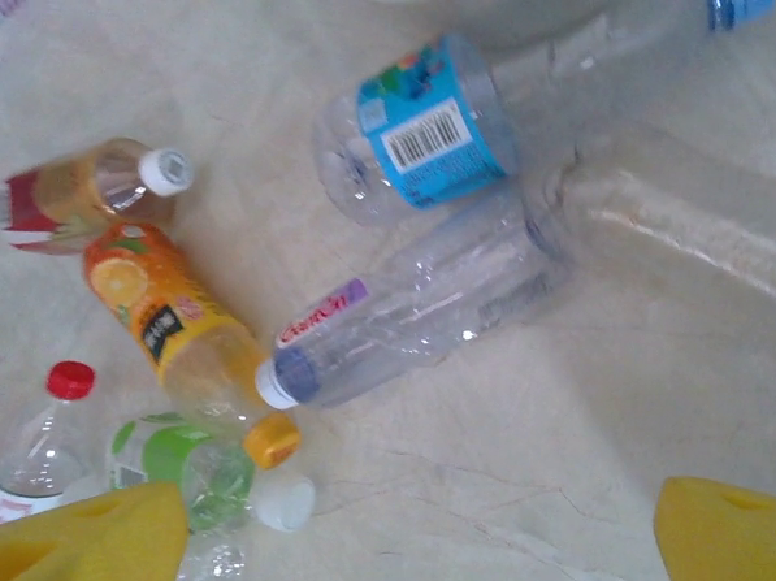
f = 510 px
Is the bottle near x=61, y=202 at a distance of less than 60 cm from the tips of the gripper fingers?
Yes.

